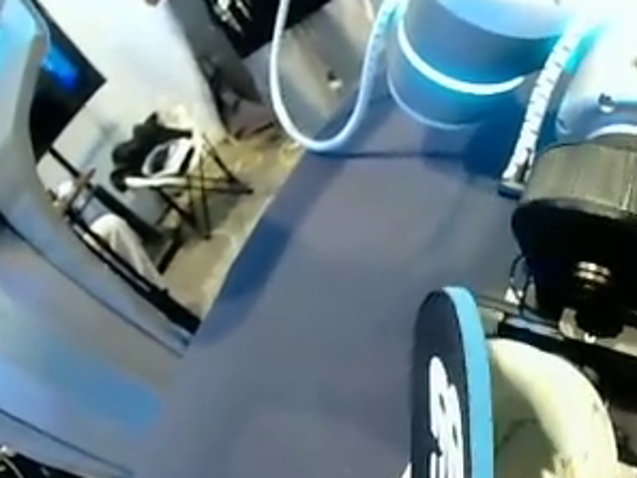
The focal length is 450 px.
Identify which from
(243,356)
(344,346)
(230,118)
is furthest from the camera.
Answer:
(230,118)

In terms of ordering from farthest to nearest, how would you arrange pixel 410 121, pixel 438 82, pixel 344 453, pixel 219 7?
pixel 219 7 → pixel 410 121 → pixel 438 82 → pixel 344 453

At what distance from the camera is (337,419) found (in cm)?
27.5

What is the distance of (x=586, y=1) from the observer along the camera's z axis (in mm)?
196

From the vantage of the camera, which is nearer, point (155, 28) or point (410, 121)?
point (410, 121)

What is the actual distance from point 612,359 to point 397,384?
0.464 feet

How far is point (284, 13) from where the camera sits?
505mm

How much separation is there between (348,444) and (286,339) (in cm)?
11.1

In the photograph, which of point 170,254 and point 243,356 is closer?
point 243,356

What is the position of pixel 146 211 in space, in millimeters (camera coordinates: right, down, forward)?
(-1102, -210, 2735)

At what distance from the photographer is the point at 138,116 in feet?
8.936

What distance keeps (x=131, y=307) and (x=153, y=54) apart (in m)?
2.476

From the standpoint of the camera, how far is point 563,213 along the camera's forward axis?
124 millimetres

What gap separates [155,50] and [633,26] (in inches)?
119.51

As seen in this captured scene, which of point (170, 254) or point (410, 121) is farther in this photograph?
point (170, 254)

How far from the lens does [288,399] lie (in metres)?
0.309

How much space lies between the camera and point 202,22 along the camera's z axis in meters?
2.641

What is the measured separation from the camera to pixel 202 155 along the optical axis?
86.41 inches

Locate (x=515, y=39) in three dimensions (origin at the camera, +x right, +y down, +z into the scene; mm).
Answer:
(102, -120, 225)

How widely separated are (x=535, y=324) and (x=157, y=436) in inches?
13.73

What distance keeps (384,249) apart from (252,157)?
2429mm

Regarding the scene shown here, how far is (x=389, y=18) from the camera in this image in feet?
1.045

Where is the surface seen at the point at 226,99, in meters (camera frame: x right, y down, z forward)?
(-0.692, -0.982, 3.063)
